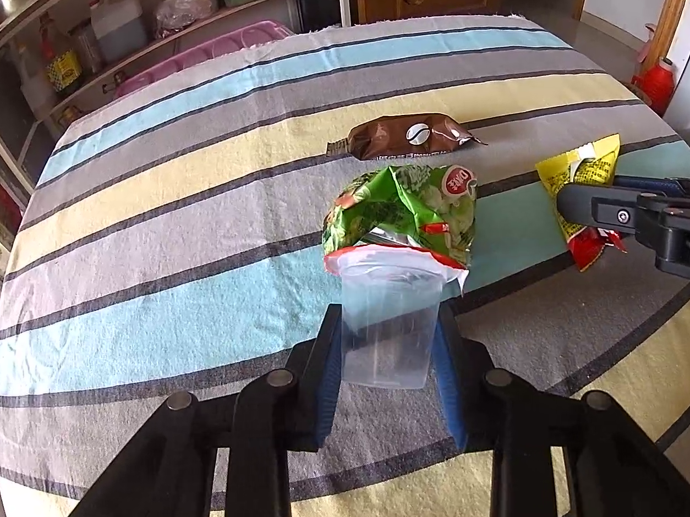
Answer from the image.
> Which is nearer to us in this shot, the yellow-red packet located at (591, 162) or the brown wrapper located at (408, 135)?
yellow-red packet
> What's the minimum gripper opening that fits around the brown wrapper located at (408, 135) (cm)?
2.3
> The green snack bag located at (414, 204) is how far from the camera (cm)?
11.2
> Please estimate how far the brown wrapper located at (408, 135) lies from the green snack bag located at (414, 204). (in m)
0.075
